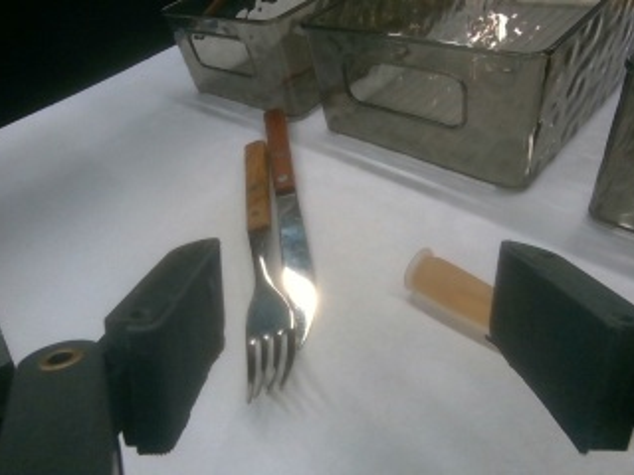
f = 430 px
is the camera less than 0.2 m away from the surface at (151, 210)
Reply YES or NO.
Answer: NO
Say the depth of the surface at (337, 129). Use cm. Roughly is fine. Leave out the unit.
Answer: 31
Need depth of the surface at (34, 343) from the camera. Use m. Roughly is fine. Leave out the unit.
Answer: 0.23
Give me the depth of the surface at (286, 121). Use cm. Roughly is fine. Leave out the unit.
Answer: 32
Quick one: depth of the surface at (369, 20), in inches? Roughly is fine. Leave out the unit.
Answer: 12
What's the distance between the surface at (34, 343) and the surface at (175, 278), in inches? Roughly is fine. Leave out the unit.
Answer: 8
